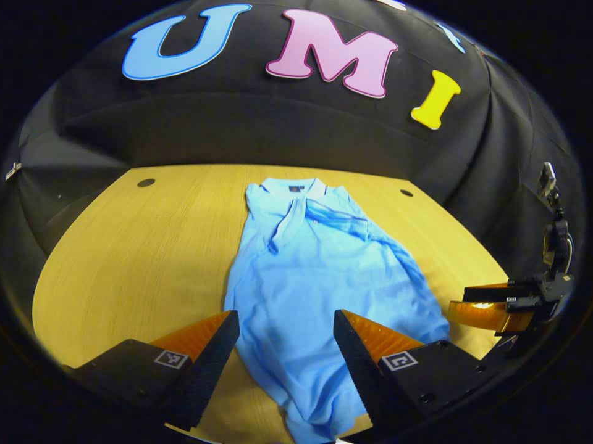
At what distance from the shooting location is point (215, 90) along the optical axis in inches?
14.40

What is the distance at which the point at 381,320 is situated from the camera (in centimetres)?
21.5

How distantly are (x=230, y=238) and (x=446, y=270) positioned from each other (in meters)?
0.432

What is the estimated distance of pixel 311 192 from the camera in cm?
47.6

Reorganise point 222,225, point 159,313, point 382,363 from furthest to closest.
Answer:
point 222,225
point 159,313
point 382,363

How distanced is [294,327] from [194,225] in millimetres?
256

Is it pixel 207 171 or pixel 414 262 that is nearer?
pixel 414 262

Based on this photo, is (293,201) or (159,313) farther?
(293,201)

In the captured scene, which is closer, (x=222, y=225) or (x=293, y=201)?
(x=222, y=225)

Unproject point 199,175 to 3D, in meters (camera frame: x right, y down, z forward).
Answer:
(-0.267, -0.149, 0.489)

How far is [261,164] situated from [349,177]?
0.290 meters

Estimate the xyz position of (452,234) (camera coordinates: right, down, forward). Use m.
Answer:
(0.453, 0.036, 0.442)

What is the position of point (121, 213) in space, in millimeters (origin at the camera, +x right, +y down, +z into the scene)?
(-379, -24, 304)

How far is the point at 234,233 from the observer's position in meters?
0.322

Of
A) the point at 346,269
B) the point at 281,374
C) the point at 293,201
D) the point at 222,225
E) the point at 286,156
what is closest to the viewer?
the point at 281,374

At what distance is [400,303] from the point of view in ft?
0.789

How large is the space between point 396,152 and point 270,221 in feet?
1.845

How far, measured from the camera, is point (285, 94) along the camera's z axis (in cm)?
41.6

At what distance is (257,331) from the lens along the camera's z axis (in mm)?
186

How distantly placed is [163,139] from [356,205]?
581 millimetres

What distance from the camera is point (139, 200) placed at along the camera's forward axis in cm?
35.0

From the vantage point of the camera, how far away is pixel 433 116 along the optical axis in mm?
485

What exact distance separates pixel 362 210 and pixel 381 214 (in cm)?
5.6
